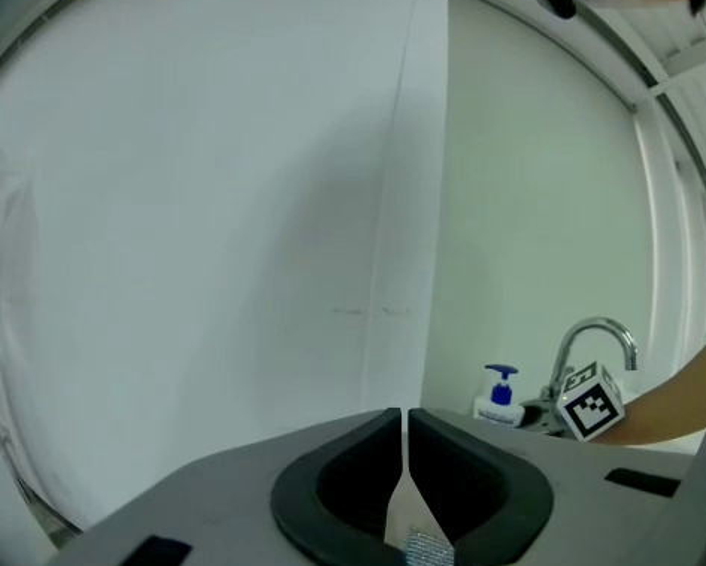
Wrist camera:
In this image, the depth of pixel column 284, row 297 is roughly 330 millimetres.
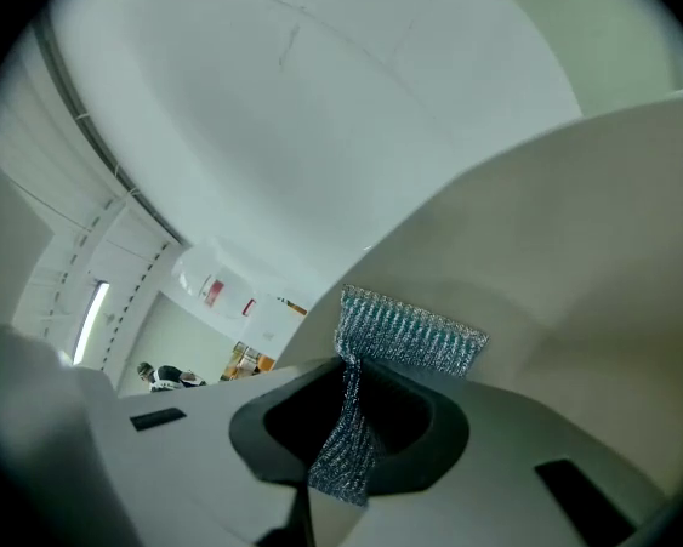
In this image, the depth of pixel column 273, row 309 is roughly 1008 millimetres.
